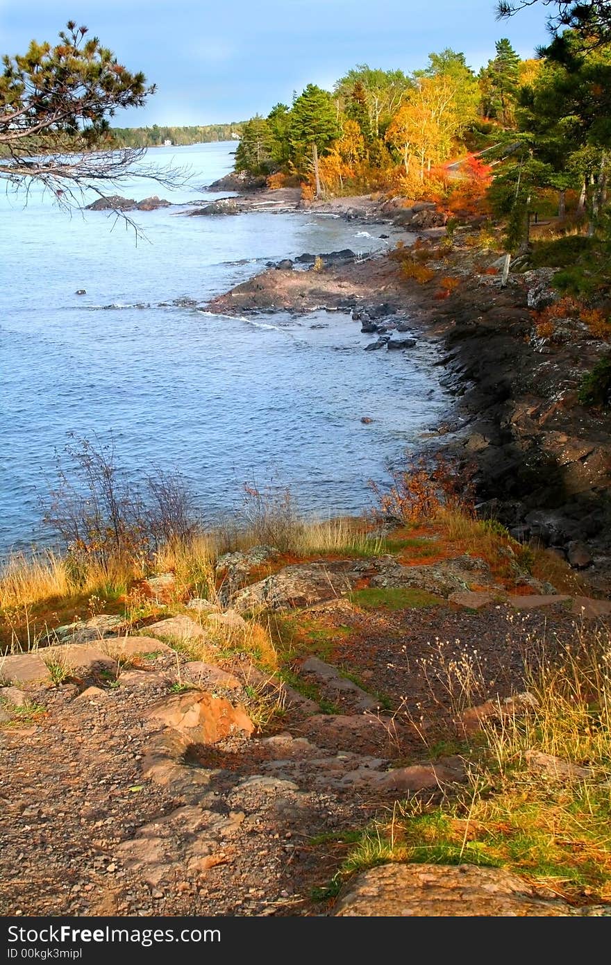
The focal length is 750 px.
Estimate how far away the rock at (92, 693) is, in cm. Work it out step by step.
Edges: (75, 699), (106, 692)
Actual span ≈ 25.3 cm
Span in the image = sqrt((106 - 75)^2 + (699 - 692)^2) = 32 px
Distance = focal length * actual span / span in the image = 750 * 25.3 / 32 = 593.0 cm
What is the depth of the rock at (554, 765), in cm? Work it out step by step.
Edges: (524, 756), (591, 778)
Actual span ≈ 41.1 cm
Span in the image = sqrt((591 - 524)^2 + (778 - 756)^2) = 71 px
Distance = focal length * actual span / span in the image = 750 * 41.1 / 71 = 434.2 cm
